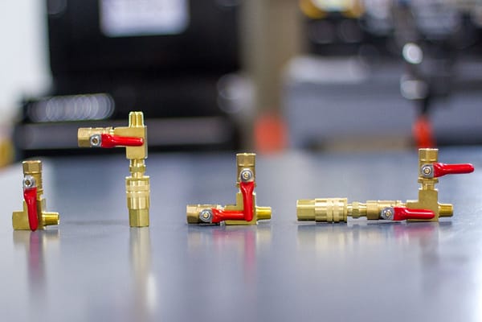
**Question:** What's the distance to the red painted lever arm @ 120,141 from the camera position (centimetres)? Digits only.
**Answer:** 105.5

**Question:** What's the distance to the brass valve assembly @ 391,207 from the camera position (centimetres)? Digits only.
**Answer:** 106.2

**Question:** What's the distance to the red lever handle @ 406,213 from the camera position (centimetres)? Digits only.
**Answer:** 106.2

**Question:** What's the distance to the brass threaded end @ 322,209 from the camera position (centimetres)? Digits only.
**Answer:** 106.6

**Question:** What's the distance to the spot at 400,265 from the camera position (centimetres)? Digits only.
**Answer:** 89.6

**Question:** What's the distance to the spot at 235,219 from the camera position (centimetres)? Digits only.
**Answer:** 106.8

